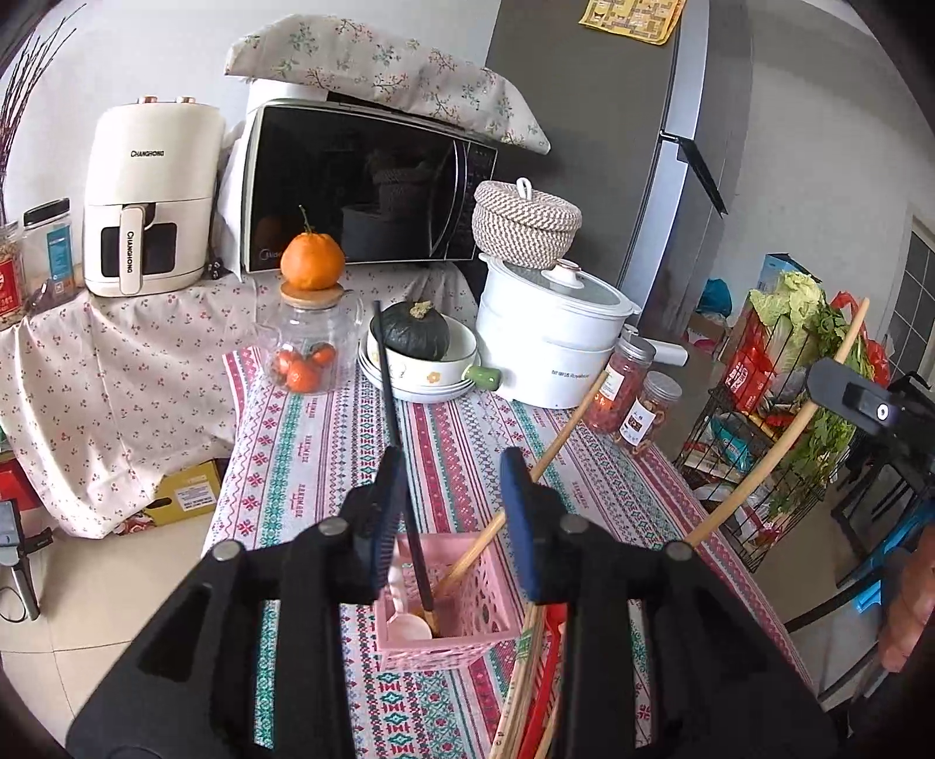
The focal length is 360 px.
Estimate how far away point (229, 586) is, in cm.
5.2
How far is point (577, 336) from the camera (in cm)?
44.5
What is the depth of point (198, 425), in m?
0.52
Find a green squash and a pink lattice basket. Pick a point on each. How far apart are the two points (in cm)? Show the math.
Green squash: at (414, 327), depth ≈ 44.7 cm
Pink lattice basket: at (478, 615), depth ≈ 19.6 cm
Difference across the image ≈ 22.3 cm
Depth difference = 44.7 − 19.6 = 25.1 cm
Distance = √(difference across the image² + depth difference²) = √(22.3² + 25.1²) = 33.6 cm
